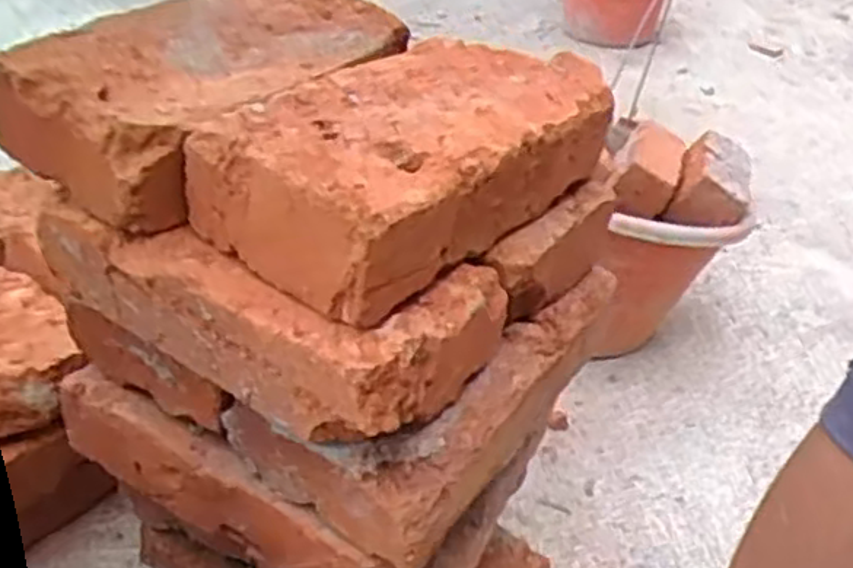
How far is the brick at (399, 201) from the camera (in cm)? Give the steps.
Opposite edges: (200, 237), (600, 72)
True span ≈ 20.2 cm
Span in pixels = √((600 − 200)² + (237 − 72)²) = 433 px
Focal length ≈ 920 px
Depth = focal length × true span ÷ span in pixels = 920 × 20.2 ÷ 433 = 42.9 cm
